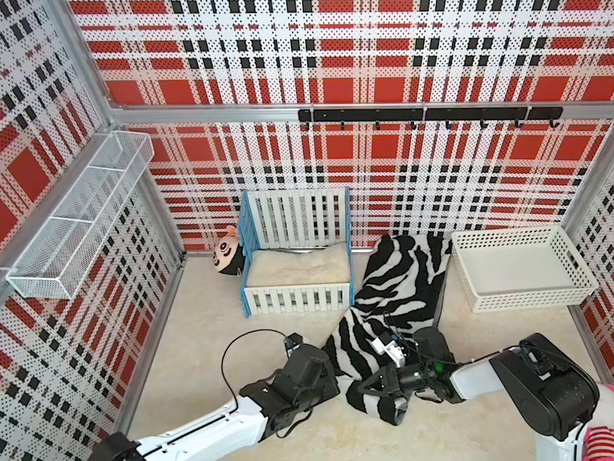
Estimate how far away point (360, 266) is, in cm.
120.9
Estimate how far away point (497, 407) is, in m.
0.919
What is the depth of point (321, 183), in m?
1.109
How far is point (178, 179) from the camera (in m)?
1.097
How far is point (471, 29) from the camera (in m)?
0.801
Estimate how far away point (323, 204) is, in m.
1.153
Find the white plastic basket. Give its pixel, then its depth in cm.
(554, 276), 118.2 cm
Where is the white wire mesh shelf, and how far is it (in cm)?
(88, 222), 71.0 cm
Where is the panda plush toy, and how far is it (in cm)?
(228, 256), 111.3 cm
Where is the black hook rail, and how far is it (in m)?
(521, 115), 0.906 m
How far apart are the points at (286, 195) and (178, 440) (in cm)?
77.1
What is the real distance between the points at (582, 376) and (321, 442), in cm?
54.5
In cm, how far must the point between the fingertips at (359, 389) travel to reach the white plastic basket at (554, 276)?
70.1
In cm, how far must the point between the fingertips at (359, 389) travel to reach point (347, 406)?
4.7
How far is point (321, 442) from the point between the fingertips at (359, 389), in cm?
14.0
